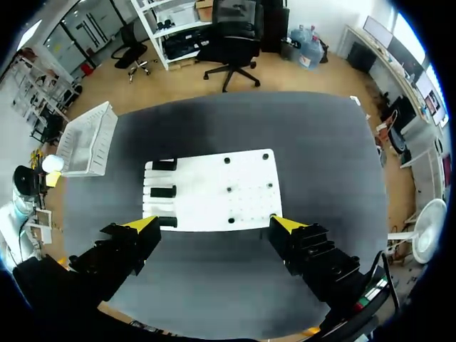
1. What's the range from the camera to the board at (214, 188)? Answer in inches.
11.8 in
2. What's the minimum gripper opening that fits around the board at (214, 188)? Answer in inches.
6.2 in
